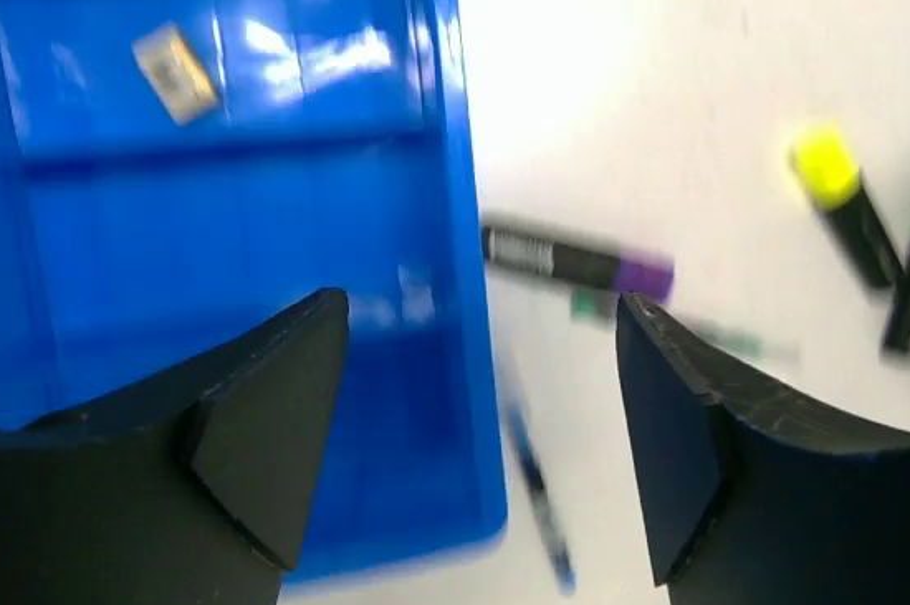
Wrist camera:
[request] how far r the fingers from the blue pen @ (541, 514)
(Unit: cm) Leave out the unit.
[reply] 24.4
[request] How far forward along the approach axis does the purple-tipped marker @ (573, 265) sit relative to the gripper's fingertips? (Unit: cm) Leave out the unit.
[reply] 11.4
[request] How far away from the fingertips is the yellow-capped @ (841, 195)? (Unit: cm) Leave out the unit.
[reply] 28.4
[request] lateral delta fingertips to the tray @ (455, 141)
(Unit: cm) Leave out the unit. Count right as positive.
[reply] -1.3
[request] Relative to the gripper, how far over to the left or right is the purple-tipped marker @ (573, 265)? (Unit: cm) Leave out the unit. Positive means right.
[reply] 4.1
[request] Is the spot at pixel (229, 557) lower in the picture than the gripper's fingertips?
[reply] yes
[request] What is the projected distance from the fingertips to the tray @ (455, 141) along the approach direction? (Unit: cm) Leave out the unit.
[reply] 9.8
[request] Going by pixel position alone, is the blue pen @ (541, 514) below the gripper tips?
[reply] yes
